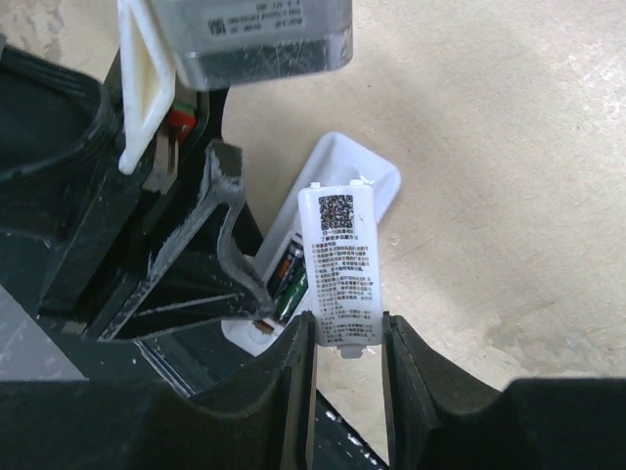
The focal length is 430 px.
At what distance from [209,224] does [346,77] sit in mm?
128

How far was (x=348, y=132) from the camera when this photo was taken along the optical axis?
230 millimetres

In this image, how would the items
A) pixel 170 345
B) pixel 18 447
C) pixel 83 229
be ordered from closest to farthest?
pixel 18 447, pixel 83 229, pixel 170 345

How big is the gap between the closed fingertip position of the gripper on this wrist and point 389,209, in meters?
0.098

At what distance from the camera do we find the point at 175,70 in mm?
103

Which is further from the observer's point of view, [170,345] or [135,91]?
[170,345]

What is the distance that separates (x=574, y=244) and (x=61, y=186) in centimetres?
22.4

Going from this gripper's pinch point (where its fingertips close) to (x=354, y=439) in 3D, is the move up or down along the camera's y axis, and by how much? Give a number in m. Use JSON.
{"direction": "down", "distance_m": 0.096}

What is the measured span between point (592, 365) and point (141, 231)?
0.756 feet

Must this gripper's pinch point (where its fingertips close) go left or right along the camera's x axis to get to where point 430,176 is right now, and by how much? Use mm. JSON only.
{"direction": "right", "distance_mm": 49}

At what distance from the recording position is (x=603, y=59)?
0.193 meters

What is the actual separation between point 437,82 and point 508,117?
0.040 meters

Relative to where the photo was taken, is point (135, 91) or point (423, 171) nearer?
point (135, 91)

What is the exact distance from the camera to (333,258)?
0.136 m

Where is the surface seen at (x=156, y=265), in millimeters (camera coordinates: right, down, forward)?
(-50, 10, 142)

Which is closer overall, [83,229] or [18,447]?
[18,447]

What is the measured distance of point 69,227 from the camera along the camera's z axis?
0.142m

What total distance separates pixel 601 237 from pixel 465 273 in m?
0.072

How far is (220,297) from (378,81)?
135 mm

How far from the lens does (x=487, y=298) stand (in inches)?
8.80

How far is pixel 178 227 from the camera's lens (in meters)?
0.133

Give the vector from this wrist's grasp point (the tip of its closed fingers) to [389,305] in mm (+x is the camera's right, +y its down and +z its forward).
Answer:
(30, 12, 91)

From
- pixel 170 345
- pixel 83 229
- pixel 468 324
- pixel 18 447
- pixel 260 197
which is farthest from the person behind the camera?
pixel 170 345

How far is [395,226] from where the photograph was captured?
23.1 centimetres

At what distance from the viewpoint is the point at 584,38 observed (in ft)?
0.636

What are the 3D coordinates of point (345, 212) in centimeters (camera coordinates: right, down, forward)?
(1.0, -0.7, 13.1)

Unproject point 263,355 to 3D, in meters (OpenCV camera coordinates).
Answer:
(-0.011, 0.028, 0.100)
